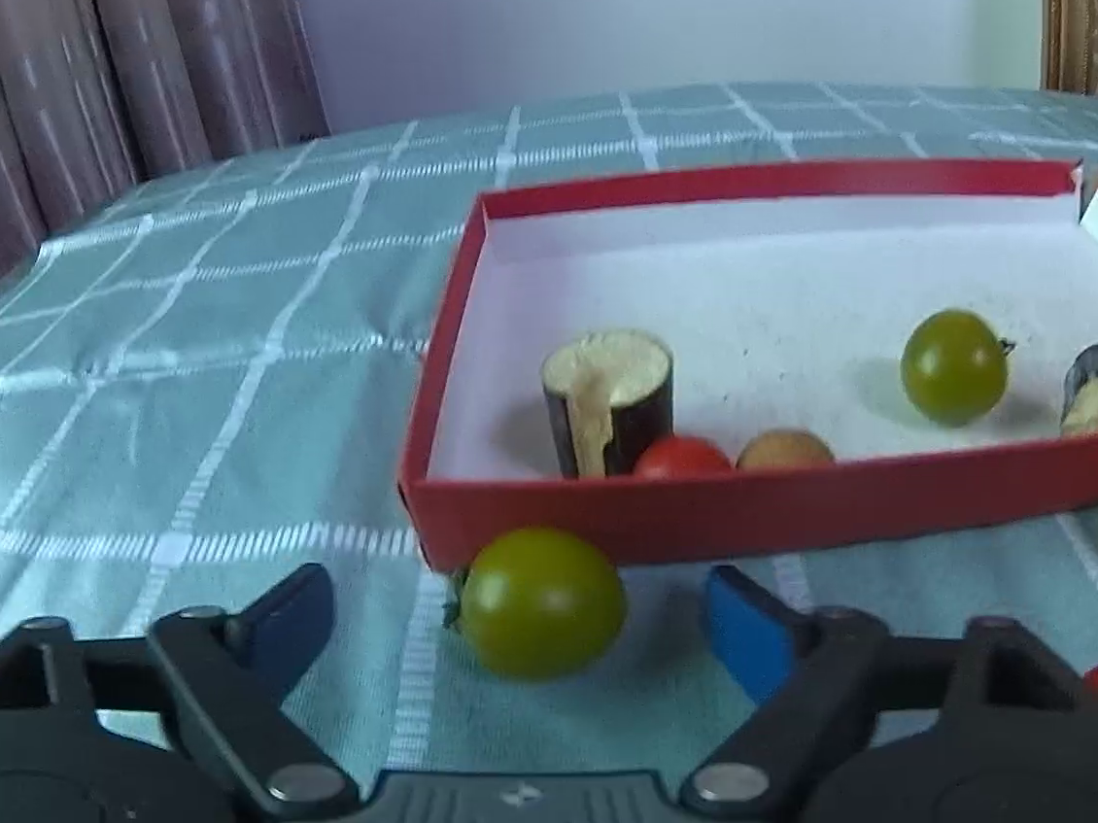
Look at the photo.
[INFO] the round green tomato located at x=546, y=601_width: 3.4 cm
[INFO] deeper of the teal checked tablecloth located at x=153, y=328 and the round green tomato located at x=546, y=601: The teal checked tablecloth
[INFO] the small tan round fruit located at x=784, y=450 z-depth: 16.7 cm
